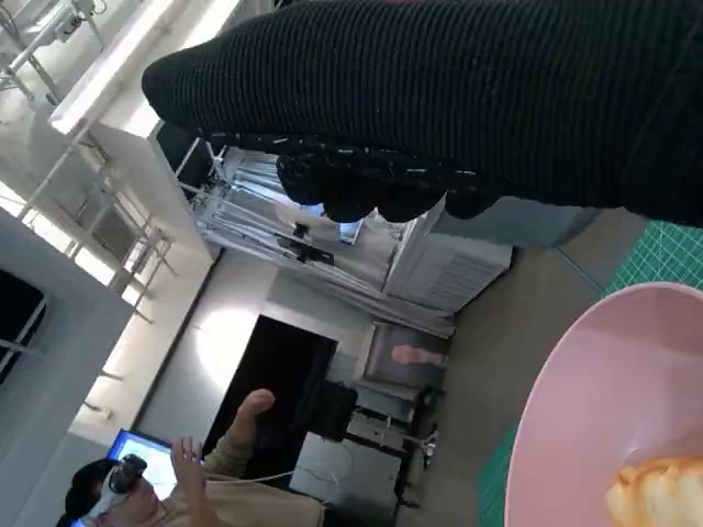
**Question:** In this picture, how far from the camera is the spot at pixel (483, 77)? Roughly is fine.
**Answer:** 7 centimetres

**Question:** In the actual world, the spot at pixel (352, 112) is how far from the spot at pixel (558, 170)? Roughly is fine.
**Answer:** 4 centimetres

**Question:** Along the viewing direction, how far away is the spot at pixel (559, 124)? Roughly is fine.
**Answer:** 7 centimetres

**Question:** Can you tell how far the spot at pixel (488, 21) is from the camera? Roughly is fine.
**Answer:** 7 centimetres

